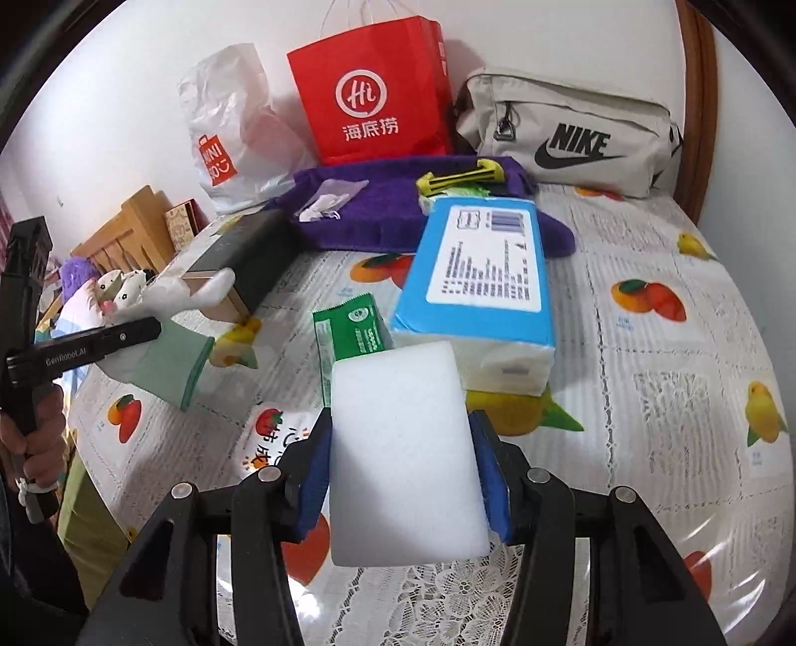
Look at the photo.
I need to know which is nearer the camera, the blue tissue pack at (476, 281) or the grey Nike pouch at (581, 135). The blue tissue pack, I think.
I'm curious how wide the blue tissue pack at (476, 281) is. Around 8.4 centimetres, I'd say.
Camera-to-white sponge block at (404, 487) range? 8.6 centimetres from the camera.
How far into the scene is the purple towel at (385, 218), counting from the camera? Maybe 28.5 centimetres.
I want to know how far the white sponge block at (404, 487) is from the purple towel at (385, 218). Looks like 25.8 centimetres.
